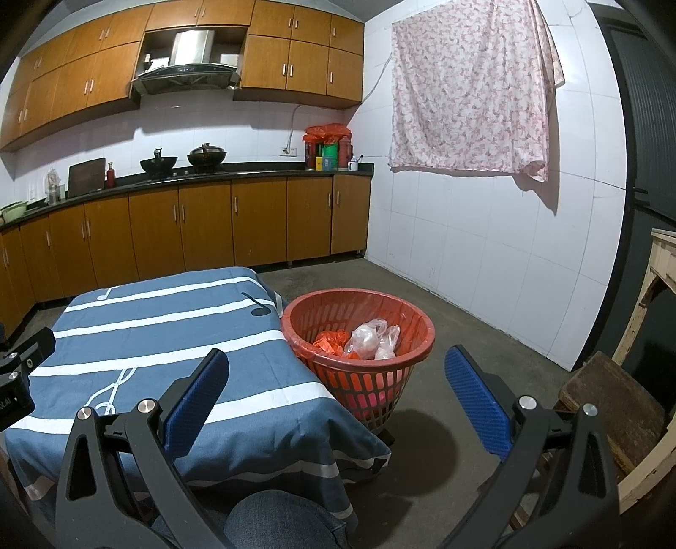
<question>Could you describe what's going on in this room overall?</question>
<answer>This is a kitchen with wooden cabinets along the back, a dark countertop holding pans and containers, and a range hood above. In front are a surface draped in blue and white striped fabric and a red basket with plastic bags inside. Black gripper arms with blue pads reach in from the bottom of the view.</answer>
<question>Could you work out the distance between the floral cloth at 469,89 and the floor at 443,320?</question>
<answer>The segment joining the floral cloth at 469,89 and the floor at 443,320 has a length of 55.4 in.</answer>
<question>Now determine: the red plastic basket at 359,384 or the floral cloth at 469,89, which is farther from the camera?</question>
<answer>Looking at the red plastic basket at 359,384 and the floral cloth at 469,89, the one further back is the floral cloth.</answer>
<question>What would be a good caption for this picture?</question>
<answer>Gripper arms reach into a tiled kitchen with wooden cabinets.</answer>
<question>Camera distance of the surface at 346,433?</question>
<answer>The camera sees the surface at 346,433 at a depth of 11.6 in.</answer>
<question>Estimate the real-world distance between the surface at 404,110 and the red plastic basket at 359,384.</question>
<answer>From the surface at 404,110 to the red plastic basket at 359,384 it is 75.4 in.</answer>
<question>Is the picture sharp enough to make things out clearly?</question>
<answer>Yes, most of the room is reasonably clear, though the wide-angle lens bends the edges and darkens the corners.</answer>
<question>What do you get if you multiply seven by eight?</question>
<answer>Seven multiplied by eight is fifty-six.</answer>
